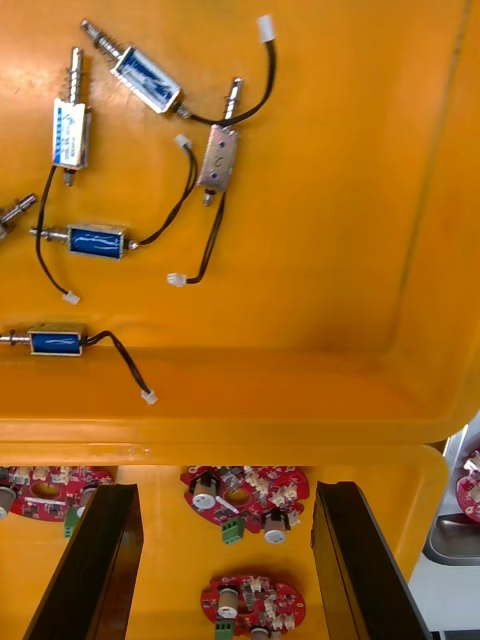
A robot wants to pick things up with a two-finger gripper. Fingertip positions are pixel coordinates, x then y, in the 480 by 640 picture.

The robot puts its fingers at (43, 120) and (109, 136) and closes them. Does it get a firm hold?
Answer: Yes

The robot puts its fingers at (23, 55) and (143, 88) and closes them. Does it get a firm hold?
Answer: No

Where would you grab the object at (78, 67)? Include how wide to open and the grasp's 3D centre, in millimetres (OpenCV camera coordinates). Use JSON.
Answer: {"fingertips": [[40, 110], [113, 129]], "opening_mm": 36, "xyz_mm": [-77, -95, 194]}

